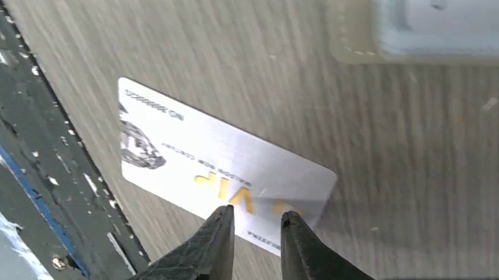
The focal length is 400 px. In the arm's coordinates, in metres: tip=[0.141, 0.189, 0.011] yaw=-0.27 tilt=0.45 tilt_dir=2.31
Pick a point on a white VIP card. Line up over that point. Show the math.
White VIP card: at (203, 164)
Going straight down, the gripper lands at: (263, 205)
Gap right in the image ~ -0.025 m
Gap up in the image ~ 0.013 m
Image right, in the arm's axes = (cos(yaw), sin(yaw)) = (cos(-0.27), sin(-0.27)) = (0.964, -0.267)
Image up, in the arm's axes = (-sin(yaw), cos(yaw)) = (0.267, 0.964)
Move = gap right * image right + gap up * image up = -0.025 * (0.964, -0.267) + 0.013 * (0.267, 0.964) = (-0.021, 0.019) m
Target = tip + move = (0.141, 0.189) + (-0.021, 0.019) = (0.120, 0.208) m
Length of the move = sqrt((-0.021)**2 + 0.019**2) = 0.028 m
Lined up already (within 0.02 m)? 0.028 >= 0.02, so no
